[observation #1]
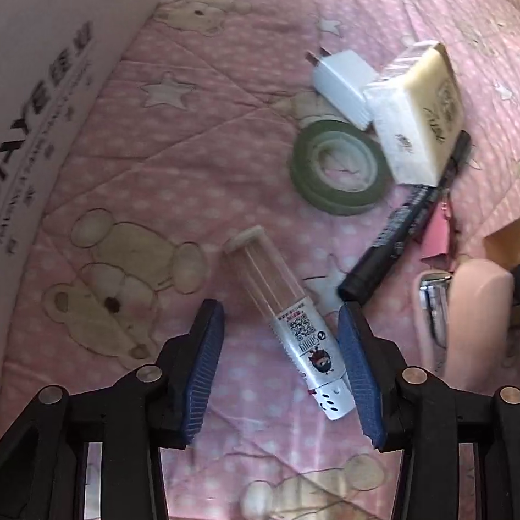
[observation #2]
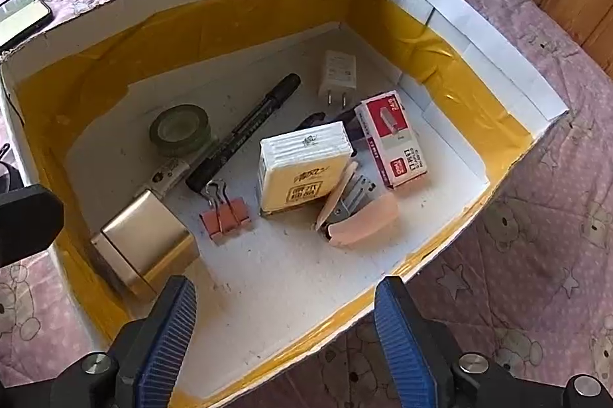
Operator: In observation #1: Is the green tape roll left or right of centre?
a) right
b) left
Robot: a)
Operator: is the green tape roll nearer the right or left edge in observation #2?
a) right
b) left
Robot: b)
